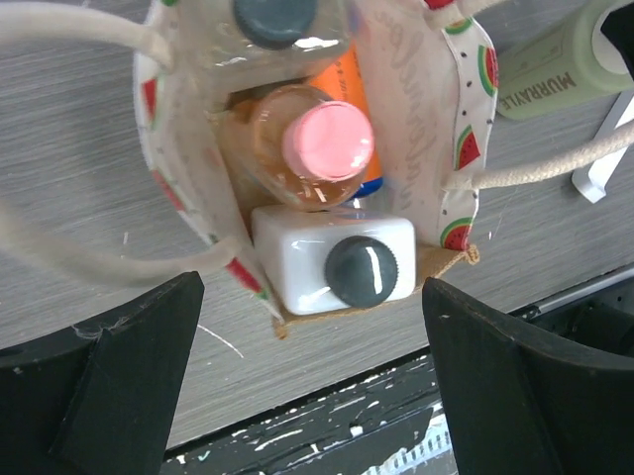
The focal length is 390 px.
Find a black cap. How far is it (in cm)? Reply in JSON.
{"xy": [273, 24], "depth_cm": 15.7}
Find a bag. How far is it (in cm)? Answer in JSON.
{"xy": [426, 58], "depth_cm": 26.6}
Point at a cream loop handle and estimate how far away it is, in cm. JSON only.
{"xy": [27, 20], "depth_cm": 11.5}
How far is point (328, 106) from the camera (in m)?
0.147
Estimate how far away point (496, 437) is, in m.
0.090
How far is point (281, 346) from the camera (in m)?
0.374
